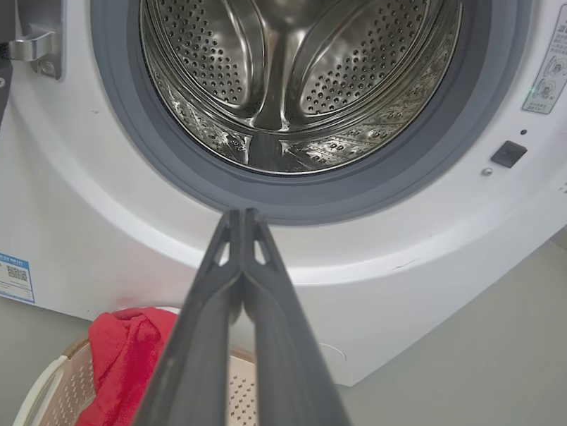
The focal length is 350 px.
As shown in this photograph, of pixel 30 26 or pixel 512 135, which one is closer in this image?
pixel 30 26

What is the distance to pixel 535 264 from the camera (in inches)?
46.99

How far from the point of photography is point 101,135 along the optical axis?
32.3cm

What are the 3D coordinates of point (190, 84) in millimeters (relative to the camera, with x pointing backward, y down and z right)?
(-676, -257, -187)

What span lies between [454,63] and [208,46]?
0.460m

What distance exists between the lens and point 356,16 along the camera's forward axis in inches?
23.78

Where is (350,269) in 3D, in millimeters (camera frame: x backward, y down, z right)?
(-425, 66, 78)

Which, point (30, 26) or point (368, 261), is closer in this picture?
point (30, 26)

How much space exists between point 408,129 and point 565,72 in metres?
0.131

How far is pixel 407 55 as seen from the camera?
65.8 cm

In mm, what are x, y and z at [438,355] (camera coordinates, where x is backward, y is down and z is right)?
(-773, 301, 323)

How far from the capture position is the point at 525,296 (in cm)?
104.7

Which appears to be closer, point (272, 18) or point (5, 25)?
point (5, 25)

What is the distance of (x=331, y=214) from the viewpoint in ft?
1.244

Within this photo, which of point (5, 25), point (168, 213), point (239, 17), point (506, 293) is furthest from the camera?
point (506, 293)

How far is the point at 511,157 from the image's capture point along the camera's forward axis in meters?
0.332

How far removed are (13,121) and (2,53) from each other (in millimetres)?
83

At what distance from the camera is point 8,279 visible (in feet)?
1.484

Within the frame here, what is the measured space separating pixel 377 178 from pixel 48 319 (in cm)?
50.9

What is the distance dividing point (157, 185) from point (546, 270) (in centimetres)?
130.8

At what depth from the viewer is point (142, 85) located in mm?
324

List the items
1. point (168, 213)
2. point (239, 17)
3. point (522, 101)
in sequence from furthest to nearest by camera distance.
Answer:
1. point (239, 17)
2. point (168, 213)
3. point (522, 101)

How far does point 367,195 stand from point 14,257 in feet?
1.450
